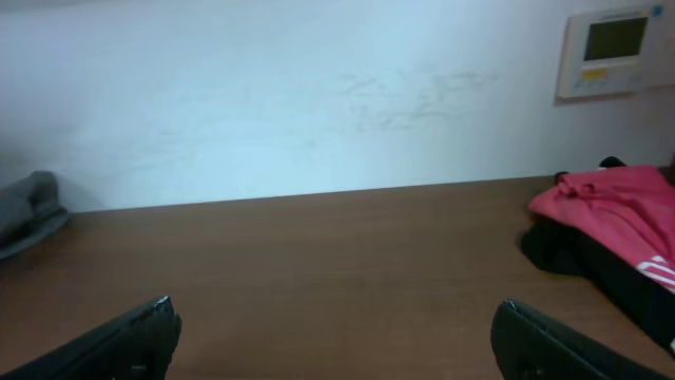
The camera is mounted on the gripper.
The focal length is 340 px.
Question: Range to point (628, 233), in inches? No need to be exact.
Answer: About 15 in

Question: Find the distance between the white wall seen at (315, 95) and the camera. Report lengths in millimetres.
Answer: About 583 mm

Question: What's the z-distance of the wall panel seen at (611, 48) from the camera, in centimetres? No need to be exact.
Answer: About 51 cm

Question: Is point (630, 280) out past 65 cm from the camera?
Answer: No

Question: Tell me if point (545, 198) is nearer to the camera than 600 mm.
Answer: Yes

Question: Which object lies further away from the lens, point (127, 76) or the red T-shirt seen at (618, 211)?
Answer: Point (127, 76)

